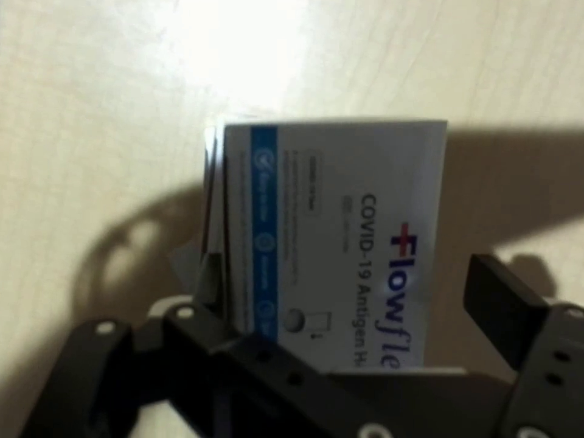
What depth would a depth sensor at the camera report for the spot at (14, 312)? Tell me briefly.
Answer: 241 millimetres or so.
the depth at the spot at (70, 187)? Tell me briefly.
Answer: Roughly 223 millimetres.
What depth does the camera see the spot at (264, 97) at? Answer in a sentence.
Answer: The spot at (264, 97) sits about 213 millimetres away.
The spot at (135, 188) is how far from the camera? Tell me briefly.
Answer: Somewhere near 223 millimetres.
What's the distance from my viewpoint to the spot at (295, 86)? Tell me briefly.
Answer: 212 millimetres or so.
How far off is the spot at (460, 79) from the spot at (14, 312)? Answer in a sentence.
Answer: It's about 262 millimetres.
